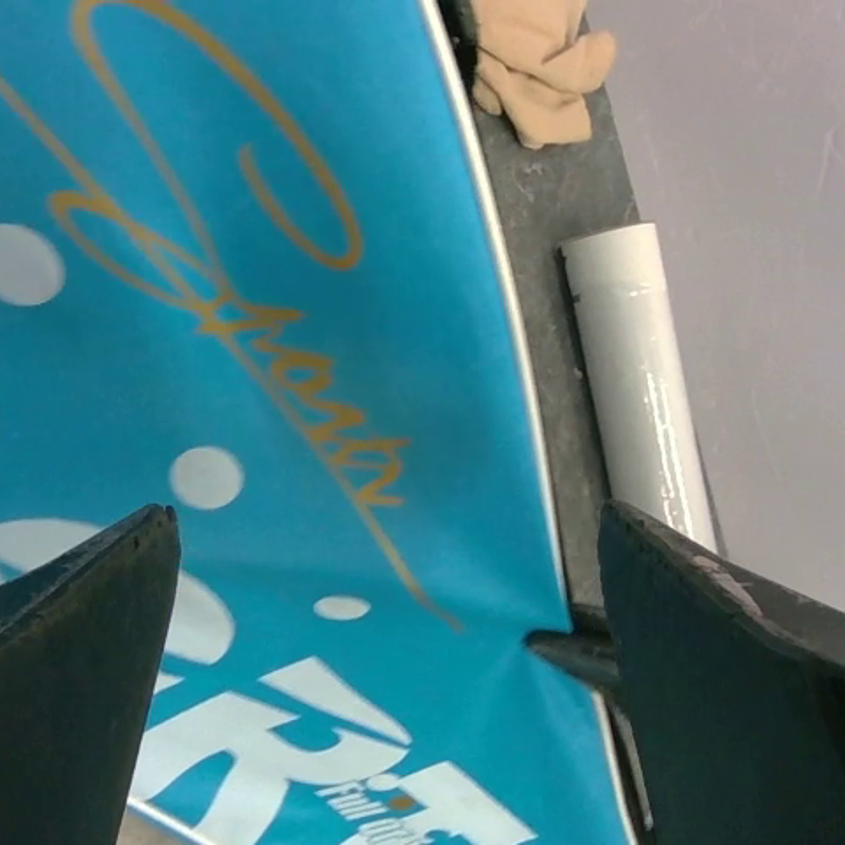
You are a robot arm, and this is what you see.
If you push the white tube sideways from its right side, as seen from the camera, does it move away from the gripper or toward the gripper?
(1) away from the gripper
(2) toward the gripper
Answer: (2) toward the gripper
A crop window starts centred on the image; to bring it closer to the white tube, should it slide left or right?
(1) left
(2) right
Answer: (2) right
